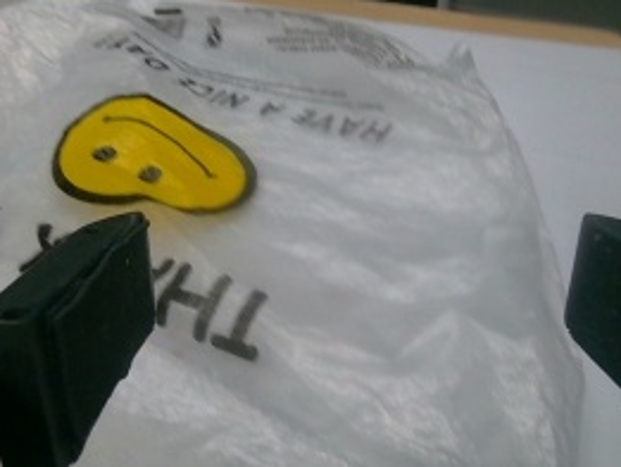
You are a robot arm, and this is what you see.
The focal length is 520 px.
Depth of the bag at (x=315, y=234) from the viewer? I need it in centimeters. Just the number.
23.4
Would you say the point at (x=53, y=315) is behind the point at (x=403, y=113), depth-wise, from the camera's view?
no
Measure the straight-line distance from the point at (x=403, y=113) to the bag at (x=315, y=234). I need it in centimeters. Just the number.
10.2
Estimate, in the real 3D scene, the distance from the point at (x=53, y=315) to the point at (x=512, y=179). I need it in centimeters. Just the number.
21.7
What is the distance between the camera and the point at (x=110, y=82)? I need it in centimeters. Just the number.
33.6
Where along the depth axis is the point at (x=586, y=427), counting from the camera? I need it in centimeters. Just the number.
17.0
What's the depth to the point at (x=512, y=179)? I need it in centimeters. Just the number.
23.9
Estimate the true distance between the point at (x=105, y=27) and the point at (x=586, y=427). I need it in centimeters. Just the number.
37.1
